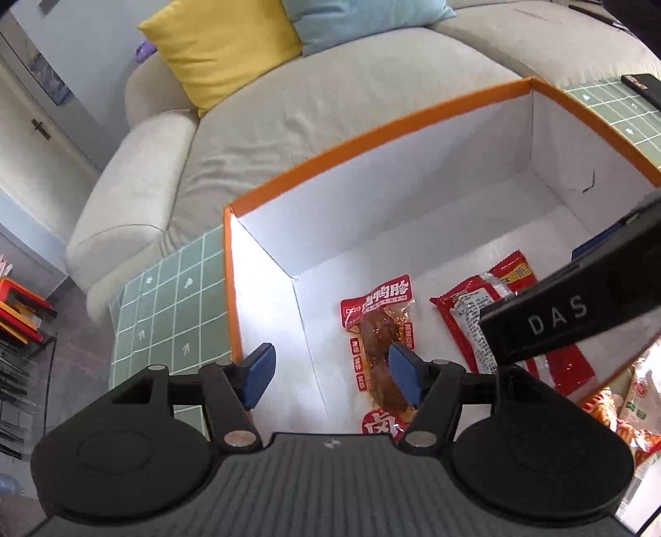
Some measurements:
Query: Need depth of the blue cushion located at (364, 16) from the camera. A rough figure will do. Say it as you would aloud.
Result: five hundred eighty-four millimetres
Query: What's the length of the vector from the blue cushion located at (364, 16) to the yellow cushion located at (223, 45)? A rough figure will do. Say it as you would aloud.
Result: three hundred ninety-five millimetres
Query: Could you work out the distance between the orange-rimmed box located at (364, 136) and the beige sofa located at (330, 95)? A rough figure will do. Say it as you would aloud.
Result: three hundred sixty-four millimetres
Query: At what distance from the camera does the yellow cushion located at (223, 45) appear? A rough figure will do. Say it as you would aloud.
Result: six hundred forty-eight millimetres
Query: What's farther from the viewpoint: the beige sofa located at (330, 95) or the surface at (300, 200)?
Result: the beige sofa located at (330, 95)
